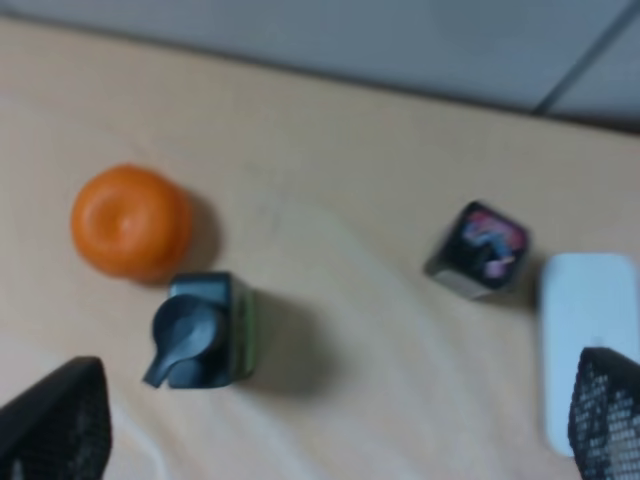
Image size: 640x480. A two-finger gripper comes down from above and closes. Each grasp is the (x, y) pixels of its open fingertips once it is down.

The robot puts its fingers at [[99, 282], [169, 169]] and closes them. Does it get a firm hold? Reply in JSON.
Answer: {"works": true}

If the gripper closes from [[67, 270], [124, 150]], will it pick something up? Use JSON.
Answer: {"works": false, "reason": "slips"}

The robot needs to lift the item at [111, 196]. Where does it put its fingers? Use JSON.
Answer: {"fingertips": [[107, 287], [168, 167]]}

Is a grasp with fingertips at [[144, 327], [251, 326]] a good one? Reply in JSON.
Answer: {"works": true}

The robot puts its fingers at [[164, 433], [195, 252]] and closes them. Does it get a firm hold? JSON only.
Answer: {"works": true}

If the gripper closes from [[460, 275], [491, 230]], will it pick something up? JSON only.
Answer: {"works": false, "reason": "too_narrow"}

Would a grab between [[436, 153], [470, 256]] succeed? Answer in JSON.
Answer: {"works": false, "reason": "finger_hits_object"}

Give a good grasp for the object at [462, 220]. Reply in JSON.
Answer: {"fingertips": [[426, 225], [525, 278]]}

